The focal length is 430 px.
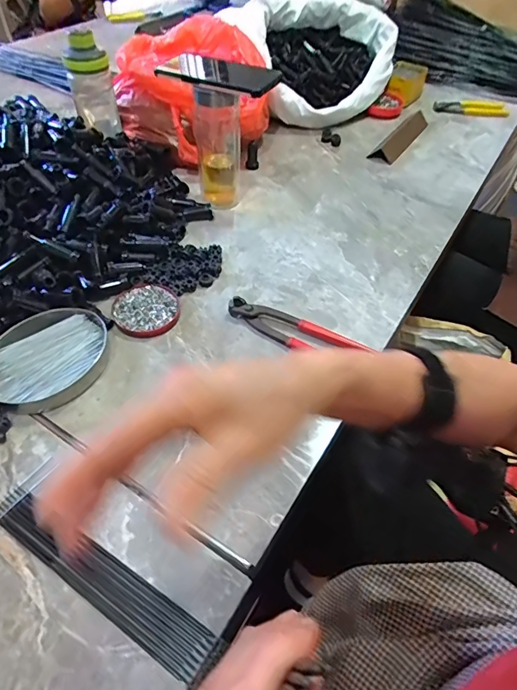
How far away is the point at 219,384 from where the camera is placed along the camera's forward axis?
0.22 m

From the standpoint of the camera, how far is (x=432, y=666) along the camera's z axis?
0.45 m

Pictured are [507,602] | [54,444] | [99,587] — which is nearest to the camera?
[99,587]

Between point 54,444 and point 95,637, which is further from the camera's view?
point 54,444

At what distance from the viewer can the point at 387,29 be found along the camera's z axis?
912mm

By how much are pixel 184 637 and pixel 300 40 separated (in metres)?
1.08

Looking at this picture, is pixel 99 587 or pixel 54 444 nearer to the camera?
pixel 99 587

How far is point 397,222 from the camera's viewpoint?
2.238 ft

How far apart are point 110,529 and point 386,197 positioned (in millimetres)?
658

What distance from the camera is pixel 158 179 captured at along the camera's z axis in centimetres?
72.3

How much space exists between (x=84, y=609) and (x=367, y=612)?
0.35 m

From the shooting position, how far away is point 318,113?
0.86 metres

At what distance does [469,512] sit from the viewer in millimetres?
609

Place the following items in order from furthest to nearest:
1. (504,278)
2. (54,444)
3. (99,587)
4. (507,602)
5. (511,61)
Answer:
(511,61) → (504,278) → (507,602) → (54,444) → (99,587)

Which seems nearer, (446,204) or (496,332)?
(446,204)

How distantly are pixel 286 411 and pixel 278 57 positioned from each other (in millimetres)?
902

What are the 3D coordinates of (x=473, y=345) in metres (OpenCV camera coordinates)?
(0.396, 0.001, 0.796)

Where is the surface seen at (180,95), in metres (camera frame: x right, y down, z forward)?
(-0.125, -0.400, 0.693)

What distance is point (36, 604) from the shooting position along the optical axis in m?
0.34

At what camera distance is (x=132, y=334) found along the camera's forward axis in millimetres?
517

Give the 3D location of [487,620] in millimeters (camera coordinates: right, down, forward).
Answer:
(247, 297, 466)

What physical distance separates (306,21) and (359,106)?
222 millimetres

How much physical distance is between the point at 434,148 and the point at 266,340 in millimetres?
604
